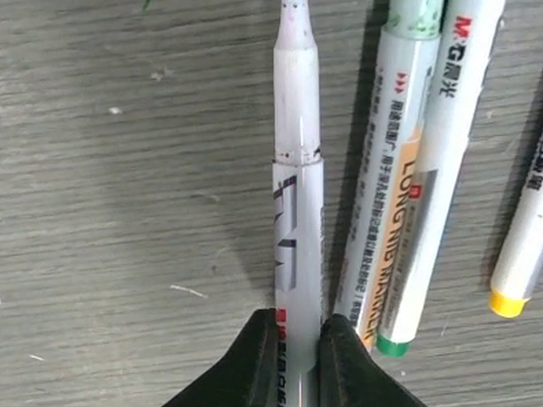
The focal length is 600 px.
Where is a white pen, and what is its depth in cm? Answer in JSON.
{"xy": [450, 125], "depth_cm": 12.0}
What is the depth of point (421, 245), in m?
0.139
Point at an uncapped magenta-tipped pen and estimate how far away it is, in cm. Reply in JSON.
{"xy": [296, 165], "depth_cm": 11.3}
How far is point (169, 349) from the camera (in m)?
0.165
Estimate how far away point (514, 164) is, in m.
0.137
